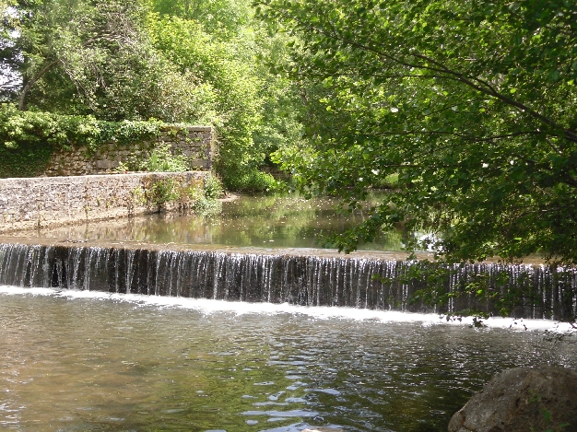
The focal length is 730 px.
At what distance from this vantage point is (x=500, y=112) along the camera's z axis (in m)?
4.29

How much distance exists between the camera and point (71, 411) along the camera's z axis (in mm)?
5709

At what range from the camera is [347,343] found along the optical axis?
26.3ft

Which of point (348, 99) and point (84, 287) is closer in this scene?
point (348, 99)

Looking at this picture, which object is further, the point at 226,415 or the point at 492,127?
the point at 226,415

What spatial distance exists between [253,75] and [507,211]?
87.3 ft

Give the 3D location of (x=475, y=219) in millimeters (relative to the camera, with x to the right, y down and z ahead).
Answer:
(1140, 20, 4581)

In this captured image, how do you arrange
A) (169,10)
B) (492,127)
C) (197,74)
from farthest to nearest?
(169,10) → (197,74) → (492,127)

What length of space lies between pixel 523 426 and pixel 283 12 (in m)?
2.78

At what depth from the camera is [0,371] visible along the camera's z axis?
21.9ft

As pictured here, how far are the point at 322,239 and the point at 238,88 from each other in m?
22.2

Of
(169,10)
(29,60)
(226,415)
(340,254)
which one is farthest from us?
(169,10)

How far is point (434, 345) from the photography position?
7927mm

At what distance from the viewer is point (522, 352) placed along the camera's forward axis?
766cm

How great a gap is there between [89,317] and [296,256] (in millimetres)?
2976

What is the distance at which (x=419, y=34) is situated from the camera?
432cm

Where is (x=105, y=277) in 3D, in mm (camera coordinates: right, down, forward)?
(-2807, 949, 11113)

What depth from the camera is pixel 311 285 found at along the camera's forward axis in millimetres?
10229

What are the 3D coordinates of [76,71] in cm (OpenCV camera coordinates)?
(-633, -433, 2142)

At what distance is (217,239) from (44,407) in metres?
8.18

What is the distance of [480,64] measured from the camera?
4.11 metres

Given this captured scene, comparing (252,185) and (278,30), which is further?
(252,185)

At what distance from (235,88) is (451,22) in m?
22.5
